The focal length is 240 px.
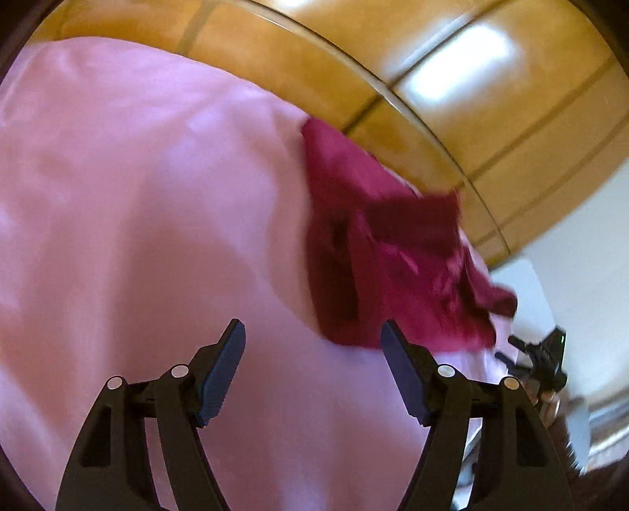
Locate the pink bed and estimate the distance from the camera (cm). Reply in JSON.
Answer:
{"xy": [157, 236], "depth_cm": 12.1}

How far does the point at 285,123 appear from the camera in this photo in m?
0.290

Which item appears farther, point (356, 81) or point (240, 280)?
point (356, 81)

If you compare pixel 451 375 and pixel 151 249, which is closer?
pixel 451 375

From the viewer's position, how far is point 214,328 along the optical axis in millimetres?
119

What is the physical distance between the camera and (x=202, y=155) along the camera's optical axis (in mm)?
173

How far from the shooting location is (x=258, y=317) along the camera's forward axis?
14.0 centimetres

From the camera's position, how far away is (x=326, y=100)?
413 millimetres

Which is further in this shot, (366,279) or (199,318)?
(366,279)

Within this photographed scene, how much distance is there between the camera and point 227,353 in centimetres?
8.8

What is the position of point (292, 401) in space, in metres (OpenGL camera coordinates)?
(-0.013, -0.079, -0.125)

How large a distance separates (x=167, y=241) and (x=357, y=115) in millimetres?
477

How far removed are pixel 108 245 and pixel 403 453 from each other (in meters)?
0.256

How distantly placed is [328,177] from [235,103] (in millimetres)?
158

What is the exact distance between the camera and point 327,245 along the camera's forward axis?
0.200 m

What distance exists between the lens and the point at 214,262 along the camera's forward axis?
13.9cm

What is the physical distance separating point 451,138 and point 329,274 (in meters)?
0.564

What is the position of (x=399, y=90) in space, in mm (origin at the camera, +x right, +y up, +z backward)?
(178, 367, -397)
